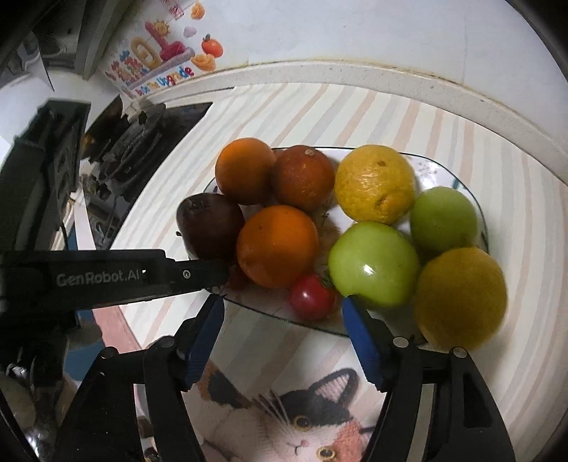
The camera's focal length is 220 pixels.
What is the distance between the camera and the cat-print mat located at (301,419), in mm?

I'd say 139 mm.

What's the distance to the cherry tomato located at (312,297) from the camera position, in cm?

It's about 13.6 cm away.

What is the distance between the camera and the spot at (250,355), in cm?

That's 17.6 cm.

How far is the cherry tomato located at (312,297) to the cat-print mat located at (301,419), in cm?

Close to 11.3 cm.

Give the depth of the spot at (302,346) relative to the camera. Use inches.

6.5 in.

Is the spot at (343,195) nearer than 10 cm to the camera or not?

nope

